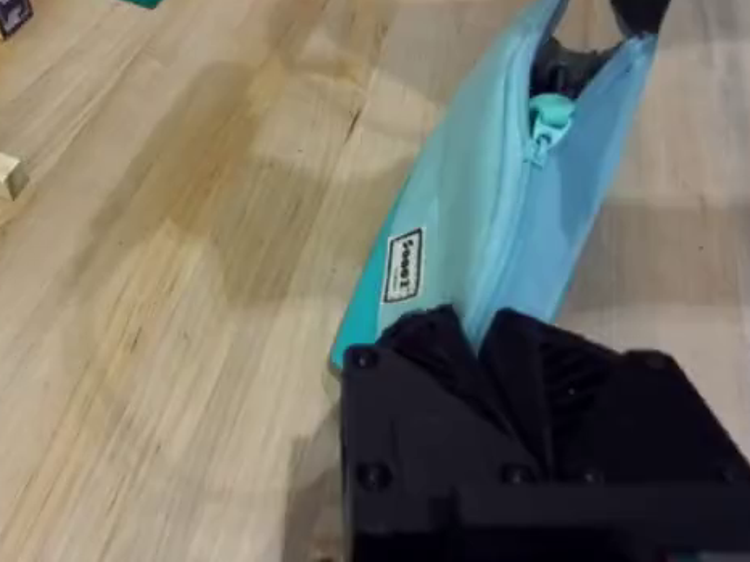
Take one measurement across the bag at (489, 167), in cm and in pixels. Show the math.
True span ≈ 8.0 cm
Edges: (427, 140), (595, 214)
Span in the image = √((595 - 427)² + (214 - 140)²) = 184 px
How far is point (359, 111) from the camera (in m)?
0.350
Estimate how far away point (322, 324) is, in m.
0.273
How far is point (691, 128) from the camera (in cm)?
37.9
